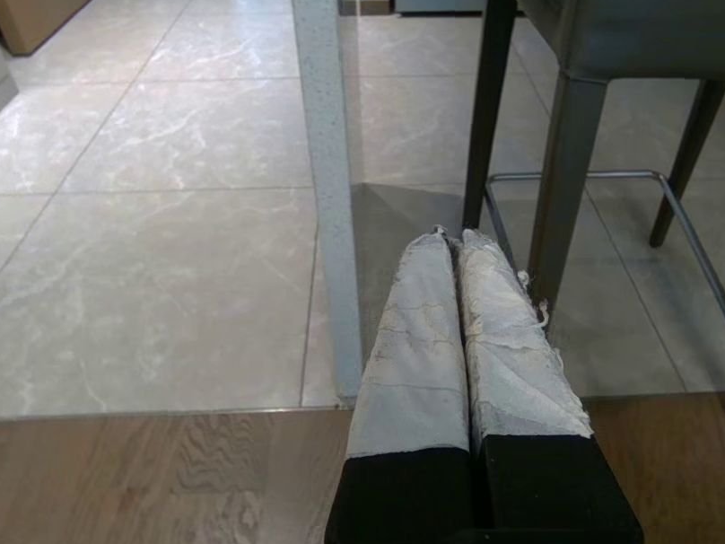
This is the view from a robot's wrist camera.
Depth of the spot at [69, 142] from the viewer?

It's about 1.58 m away.

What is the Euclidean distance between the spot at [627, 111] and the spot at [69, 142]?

It comes to 1.52 m.

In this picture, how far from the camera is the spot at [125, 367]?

Roughly 0.99 m.

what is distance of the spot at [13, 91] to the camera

Maybe 1.79 m.

